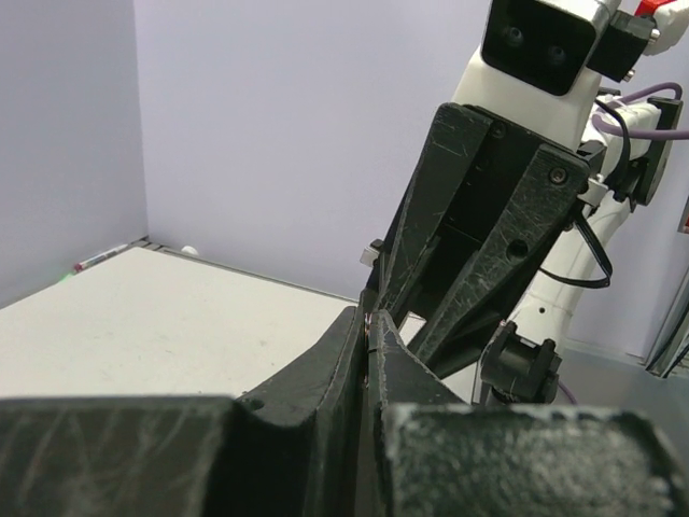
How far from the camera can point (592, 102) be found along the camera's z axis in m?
0.18

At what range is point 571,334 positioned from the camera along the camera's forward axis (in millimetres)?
810

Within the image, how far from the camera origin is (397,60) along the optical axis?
0.76 m

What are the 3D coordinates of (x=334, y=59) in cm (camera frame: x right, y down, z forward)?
(-1.5, -33.6, 79.4)

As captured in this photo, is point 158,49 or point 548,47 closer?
point 548,47

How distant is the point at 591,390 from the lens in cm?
68.1

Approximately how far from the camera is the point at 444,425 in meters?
0.03

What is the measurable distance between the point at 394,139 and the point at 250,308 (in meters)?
0.38

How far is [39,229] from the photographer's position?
2.691 feet

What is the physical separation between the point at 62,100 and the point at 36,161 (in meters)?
0.11

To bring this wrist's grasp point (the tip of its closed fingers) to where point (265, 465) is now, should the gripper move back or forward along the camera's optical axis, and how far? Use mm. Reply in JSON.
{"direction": "back", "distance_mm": 102}

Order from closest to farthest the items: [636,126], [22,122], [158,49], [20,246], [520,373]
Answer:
[636,126]
[520,373]
[22,122]
[20,246]
[158,49]

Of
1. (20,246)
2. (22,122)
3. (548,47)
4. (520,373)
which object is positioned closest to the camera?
(548,47)

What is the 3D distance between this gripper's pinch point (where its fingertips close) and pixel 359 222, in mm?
725

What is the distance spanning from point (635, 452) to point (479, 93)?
0.18m

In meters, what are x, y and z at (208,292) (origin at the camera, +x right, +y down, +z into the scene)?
(-0.238, 0.060, 0.846)

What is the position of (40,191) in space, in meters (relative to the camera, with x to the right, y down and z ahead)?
(-0.497, -0.110, 0.804)

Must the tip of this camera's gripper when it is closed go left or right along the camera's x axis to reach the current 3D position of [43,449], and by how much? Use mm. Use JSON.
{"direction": "left", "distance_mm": 29}

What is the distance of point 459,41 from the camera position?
2.341ft

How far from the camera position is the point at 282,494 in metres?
0.05

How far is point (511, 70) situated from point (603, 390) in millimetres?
667

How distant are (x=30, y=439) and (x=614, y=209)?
54.6 cm

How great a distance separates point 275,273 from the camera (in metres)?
0.98

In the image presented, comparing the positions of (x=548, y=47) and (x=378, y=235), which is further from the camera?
(x=378, y=235)

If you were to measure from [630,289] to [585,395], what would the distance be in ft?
0.70

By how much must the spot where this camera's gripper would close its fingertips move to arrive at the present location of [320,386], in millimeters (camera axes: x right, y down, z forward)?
(-12, 4, -64)

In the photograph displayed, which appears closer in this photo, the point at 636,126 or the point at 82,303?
the point at 636,126
